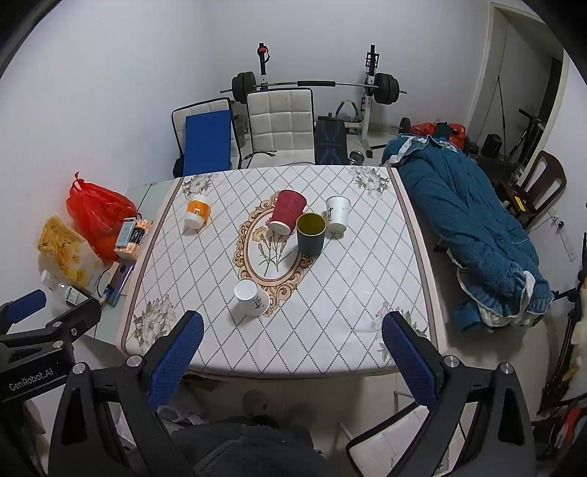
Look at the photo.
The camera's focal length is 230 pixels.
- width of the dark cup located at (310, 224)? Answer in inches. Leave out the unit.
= 2.5
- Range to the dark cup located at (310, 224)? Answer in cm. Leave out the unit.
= 55.6
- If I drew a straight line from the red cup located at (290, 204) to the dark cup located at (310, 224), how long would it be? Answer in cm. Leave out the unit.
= 10.1
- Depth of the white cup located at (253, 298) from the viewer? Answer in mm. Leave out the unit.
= 465
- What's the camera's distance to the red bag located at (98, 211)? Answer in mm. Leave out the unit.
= 562
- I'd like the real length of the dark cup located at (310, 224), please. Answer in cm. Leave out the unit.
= 11.3
